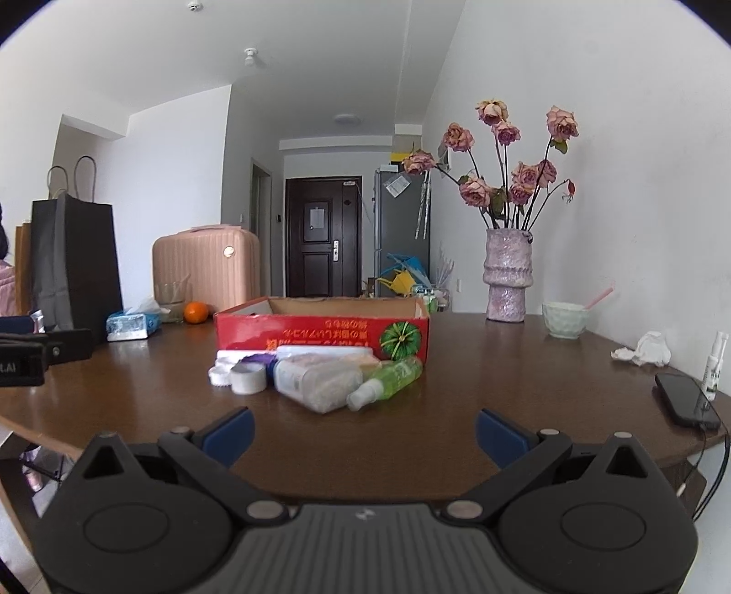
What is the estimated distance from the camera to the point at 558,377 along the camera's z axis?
0.41 m

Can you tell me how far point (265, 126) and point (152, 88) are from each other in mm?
1675

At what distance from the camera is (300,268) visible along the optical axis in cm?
495.2

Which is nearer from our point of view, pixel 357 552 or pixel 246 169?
pixel 357 552

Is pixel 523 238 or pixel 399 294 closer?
pixel 523 238

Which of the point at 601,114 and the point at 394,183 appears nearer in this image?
the point at 601,114

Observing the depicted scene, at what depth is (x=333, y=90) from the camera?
109.41 inches

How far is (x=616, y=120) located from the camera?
49.0cm

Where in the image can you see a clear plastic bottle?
(320, 379)

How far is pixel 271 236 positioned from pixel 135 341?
4.04 m

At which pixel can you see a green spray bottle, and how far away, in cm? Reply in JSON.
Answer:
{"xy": [388, 381], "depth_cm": 35.4}

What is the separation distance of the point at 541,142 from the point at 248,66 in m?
2.67

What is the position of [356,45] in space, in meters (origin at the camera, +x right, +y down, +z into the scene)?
(-0.085, -2.236, 1.968)

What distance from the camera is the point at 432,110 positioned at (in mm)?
2671

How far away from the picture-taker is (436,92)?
96.21 inches

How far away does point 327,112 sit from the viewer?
3.37 metres

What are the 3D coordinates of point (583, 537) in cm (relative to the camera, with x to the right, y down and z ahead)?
(3.7, 3.6, 4.2)

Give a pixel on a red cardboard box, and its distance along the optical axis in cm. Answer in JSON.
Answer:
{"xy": [320, 328], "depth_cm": 47.1}

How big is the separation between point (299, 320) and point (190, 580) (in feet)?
1.46

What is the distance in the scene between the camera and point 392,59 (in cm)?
216.2
